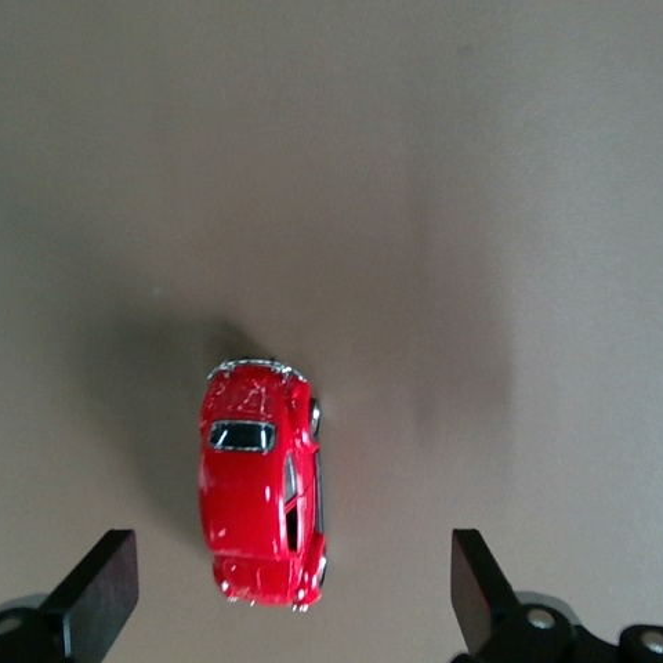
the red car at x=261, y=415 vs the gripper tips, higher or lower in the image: Higher.
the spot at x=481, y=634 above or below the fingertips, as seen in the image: Below.
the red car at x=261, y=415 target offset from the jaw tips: 1.4 centimetres to the left, 3.1 centimetres up, 3.3 centimetres forward.
